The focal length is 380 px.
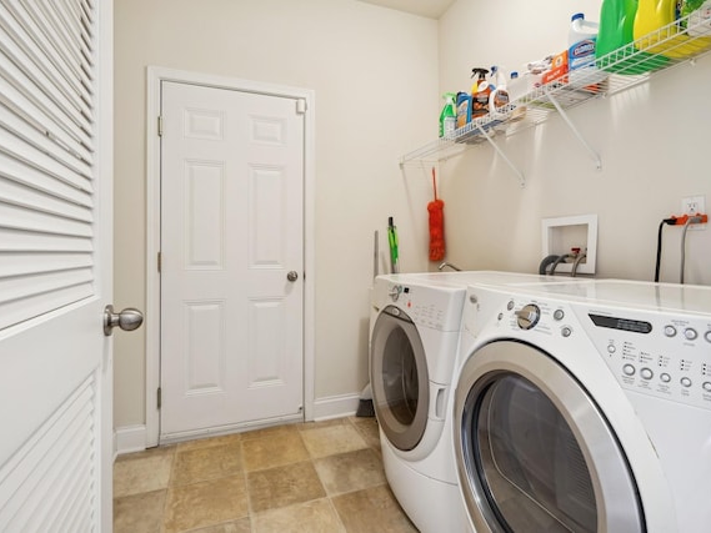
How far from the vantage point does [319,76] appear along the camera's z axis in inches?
92.6

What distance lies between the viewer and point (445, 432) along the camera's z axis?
1.22 m

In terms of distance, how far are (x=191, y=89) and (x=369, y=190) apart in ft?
3.80

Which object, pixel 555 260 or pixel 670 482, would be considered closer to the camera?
pixel 670 482

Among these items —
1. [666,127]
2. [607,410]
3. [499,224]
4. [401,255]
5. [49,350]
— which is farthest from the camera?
[401,255]

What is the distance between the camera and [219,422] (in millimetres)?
2163

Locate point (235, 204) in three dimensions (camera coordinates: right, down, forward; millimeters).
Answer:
(-685, -358, 2182)

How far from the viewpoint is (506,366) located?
874mm

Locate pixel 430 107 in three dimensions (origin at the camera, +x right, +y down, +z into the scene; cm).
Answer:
(53, -111, 263)

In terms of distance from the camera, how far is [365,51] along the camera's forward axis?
2.45m

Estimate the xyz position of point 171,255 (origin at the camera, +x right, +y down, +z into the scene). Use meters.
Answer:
(-1.00, -0.06, 2.08)

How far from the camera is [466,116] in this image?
1.92 meters

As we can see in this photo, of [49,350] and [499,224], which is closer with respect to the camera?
[49,350]

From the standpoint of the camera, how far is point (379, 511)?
1.52 m

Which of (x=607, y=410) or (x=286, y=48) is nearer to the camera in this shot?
(x=607, y=410)

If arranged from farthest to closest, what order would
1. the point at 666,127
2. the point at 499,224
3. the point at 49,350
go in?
the point at 499,224 > the point at 666,127 > the point at 49,350

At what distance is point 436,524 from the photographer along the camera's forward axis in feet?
4.14

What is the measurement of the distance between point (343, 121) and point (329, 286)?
3.46 feet

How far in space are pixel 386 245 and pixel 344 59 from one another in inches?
48.0

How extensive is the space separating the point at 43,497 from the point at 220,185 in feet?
5.99

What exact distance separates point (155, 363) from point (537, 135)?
7.48 feet

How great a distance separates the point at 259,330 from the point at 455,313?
1387mm

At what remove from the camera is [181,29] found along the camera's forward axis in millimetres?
2082
